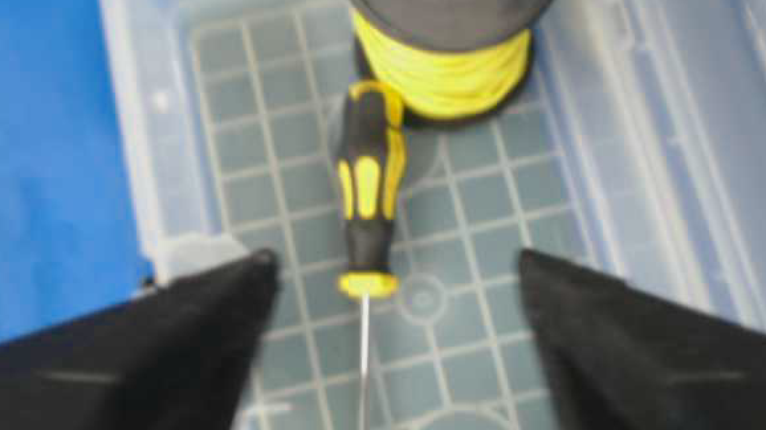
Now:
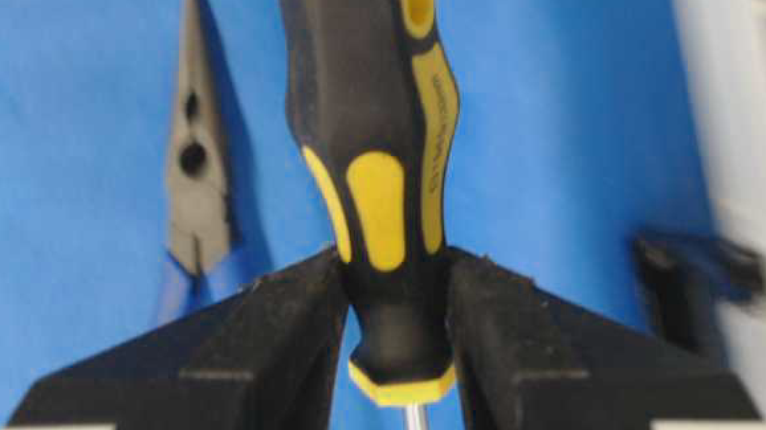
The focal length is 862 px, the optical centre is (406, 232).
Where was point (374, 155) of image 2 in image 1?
moved
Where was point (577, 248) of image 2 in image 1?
hidden
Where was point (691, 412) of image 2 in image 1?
on the gripper
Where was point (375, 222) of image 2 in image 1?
moved
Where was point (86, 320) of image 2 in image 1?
out of view
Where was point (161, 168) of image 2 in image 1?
out of view
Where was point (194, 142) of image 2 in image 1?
out of view
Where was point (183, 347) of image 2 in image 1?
on the gripper
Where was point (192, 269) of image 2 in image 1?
out of view
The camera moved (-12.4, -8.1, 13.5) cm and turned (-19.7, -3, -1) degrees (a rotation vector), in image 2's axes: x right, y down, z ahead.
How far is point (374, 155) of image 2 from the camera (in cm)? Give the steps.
In image 1: it moved, so can't triangulate
Depth ≈ 12.3 cm
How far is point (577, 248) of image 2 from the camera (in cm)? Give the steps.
In image 1: hidden, so can't triangulate
Depth ≈ 23.3 cm
